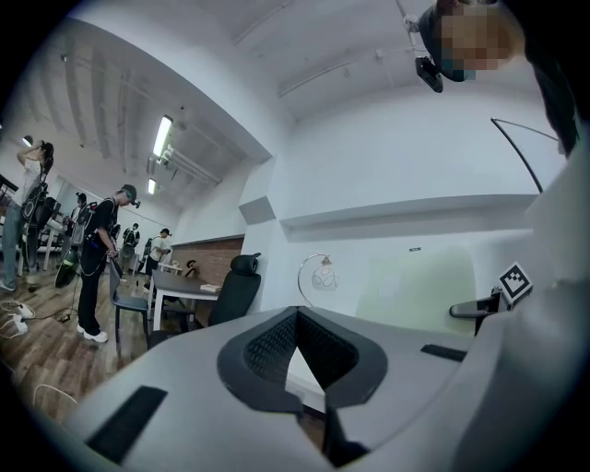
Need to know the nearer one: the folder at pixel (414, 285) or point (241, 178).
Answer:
The folder at pixel (414, 285)
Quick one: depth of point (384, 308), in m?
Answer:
Around 0.659 meters
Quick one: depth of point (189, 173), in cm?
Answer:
Around 257.5 centimeters
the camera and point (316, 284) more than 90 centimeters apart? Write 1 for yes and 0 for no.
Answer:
0
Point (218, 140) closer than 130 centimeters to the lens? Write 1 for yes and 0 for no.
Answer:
0
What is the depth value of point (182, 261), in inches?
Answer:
Around 118.5 inches
